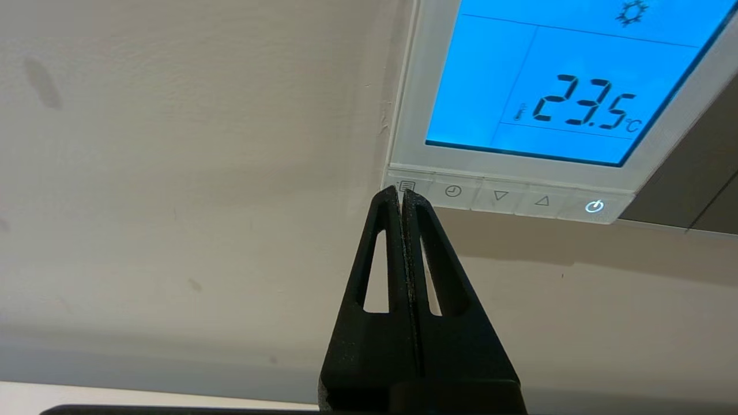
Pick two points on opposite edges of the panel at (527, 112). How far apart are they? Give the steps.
True size: about 8.6 cm
Opposite edges: (398, 112), (706, 112)
Size in pixels = 706 - 398 = 308 px
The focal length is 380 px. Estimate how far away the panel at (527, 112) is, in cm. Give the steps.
Distance = focal length * true size / size in pixels = 380 * 8.6 / 308 = 10.6 cm
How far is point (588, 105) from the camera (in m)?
0.104
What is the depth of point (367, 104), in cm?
12.2
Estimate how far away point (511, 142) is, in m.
0.113
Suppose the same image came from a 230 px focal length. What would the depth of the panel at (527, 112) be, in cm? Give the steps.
Distance = focal length * true size / size in pixels = 230 * 8.6 / 308 = 6.4 cm
